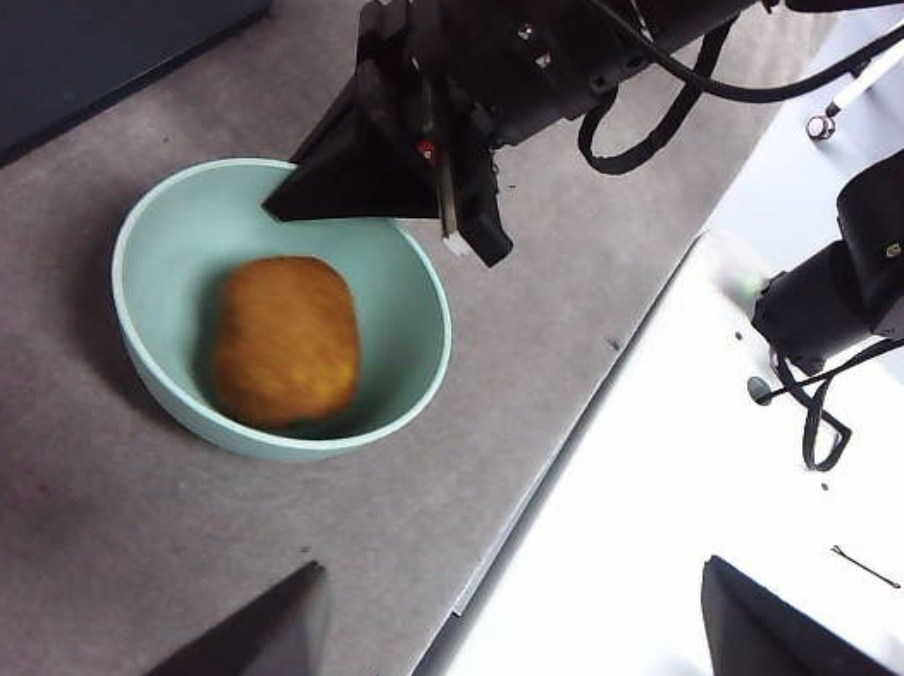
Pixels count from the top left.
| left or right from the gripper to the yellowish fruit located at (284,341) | left |
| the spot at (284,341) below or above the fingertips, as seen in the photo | above |
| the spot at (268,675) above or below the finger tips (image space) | below |
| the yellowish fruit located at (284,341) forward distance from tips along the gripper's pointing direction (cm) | 17 |
